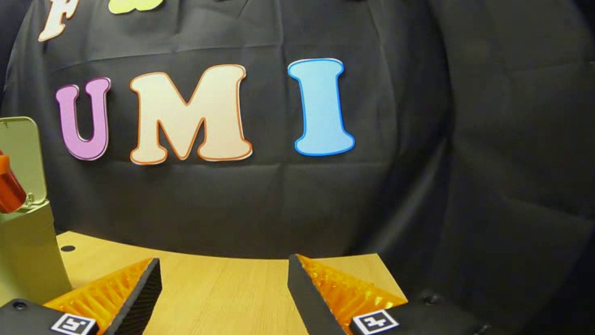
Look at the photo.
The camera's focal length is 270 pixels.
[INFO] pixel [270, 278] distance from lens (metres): 0.62
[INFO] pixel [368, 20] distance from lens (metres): 0.71
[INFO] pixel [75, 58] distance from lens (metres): 0.60
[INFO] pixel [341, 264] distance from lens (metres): 0.70
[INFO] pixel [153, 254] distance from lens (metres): 0.65
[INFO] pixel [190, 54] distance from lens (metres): 0.66
